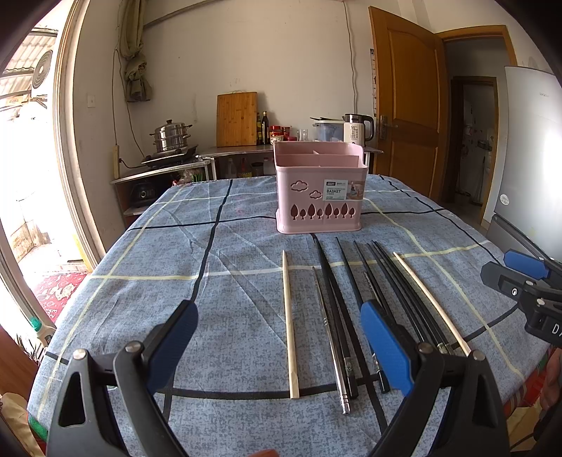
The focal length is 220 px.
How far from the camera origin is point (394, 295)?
0.220 meters

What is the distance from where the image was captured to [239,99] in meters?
1.362

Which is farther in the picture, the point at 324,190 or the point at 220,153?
the point at 220,153

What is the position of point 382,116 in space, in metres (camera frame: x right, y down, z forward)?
(0.742, -0.886, 1.219)

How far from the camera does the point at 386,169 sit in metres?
1.426

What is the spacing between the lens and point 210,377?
146mm

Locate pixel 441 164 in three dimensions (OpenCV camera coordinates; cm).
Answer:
(145.6, -68.8, 142.7)

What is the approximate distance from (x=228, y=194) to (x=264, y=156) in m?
1.159

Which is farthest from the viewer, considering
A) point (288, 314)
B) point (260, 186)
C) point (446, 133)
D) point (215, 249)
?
point (446, 133)

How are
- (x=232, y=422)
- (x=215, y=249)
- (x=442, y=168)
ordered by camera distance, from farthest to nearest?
(x=442, y=168), (x=215, y=249), (x=232, y=422)

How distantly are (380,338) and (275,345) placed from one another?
0.118 m

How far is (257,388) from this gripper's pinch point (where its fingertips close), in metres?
0.081

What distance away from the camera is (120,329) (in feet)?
0.579

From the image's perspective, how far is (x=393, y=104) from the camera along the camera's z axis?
3.838ft

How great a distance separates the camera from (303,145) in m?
0.369

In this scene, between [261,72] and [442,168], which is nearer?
[261,72]

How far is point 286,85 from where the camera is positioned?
4.487ft

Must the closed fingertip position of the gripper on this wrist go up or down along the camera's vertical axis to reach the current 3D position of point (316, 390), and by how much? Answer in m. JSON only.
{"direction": "down", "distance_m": 0.080}

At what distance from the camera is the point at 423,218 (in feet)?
1.277

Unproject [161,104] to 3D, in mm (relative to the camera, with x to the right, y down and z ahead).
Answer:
(-942, -1110, 1298)

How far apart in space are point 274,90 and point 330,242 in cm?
158.6

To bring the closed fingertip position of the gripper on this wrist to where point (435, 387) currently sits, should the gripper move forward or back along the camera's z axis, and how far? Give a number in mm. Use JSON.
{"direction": "back", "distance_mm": 90}

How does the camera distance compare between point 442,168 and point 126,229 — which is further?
point 442,168

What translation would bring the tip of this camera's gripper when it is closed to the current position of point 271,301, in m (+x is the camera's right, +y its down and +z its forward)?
(-0.006, 0.029, 0.094)

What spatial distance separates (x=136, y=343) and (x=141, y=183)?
158.0 cm

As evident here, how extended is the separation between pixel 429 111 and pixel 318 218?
1742 millimetres

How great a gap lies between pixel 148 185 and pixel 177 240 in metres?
1.270
